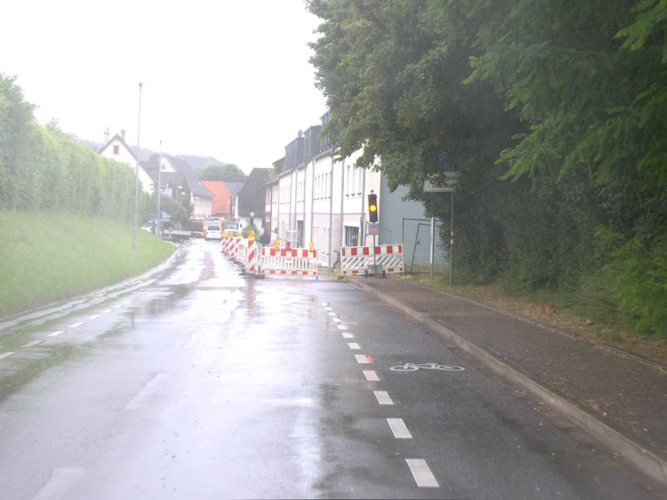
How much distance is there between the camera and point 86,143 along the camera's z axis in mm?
66412

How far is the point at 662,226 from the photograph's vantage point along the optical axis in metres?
19.2

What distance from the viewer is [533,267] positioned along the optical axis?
30.5 meters

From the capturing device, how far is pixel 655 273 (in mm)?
17600

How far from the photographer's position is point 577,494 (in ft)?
27.1

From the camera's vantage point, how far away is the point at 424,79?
82.8 feet

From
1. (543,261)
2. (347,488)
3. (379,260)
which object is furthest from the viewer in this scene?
(379,260)

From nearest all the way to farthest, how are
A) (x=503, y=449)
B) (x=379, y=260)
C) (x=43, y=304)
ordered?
(x=503, y=449)
(x=43, y=304)
(x=379, y=260)

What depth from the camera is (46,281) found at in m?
29.7

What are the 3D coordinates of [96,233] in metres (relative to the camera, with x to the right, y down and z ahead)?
(-8.22, -0.56, 49.58)

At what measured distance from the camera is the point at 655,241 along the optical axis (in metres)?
20.2

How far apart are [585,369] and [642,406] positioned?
3.23 metres

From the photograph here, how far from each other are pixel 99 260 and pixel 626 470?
35707 mm

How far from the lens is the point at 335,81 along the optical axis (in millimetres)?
38837

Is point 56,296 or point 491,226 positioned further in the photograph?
point 491,226

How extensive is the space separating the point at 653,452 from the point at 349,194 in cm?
6160

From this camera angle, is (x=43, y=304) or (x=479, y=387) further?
(x=43, y=304)

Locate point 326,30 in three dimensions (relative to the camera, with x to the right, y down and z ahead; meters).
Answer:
(-0.20, -6.00, 39.22)

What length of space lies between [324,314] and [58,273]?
17274 mm

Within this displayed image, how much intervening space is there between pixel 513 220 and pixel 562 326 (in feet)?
31.4

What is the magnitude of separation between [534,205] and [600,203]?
6595mm

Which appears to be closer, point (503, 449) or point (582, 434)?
point (503, 449)

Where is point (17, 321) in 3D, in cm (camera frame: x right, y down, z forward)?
(-539, 120, 2439)
